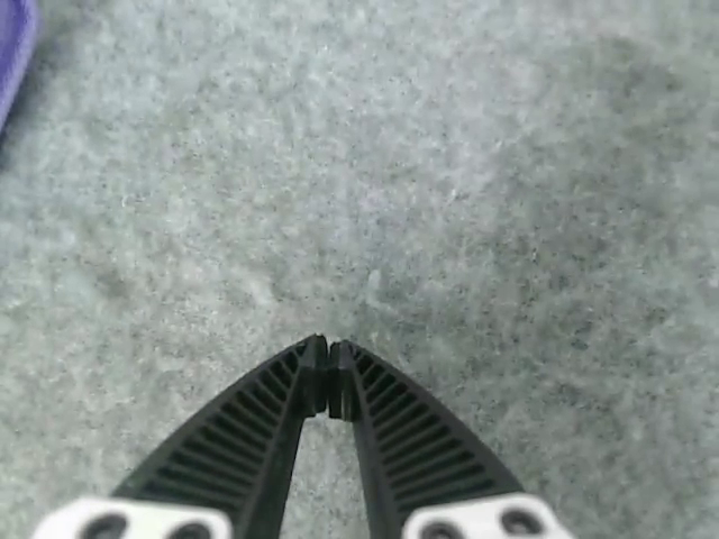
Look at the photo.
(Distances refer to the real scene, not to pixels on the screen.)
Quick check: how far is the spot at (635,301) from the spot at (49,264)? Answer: 16.2 cm
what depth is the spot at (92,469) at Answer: 13.6 cm
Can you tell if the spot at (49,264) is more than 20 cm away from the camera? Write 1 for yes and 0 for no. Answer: 0
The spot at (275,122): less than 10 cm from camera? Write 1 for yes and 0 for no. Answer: 0
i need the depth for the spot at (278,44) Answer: 15.0 cm
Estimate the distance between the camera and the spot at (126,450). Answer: 13.7 cm
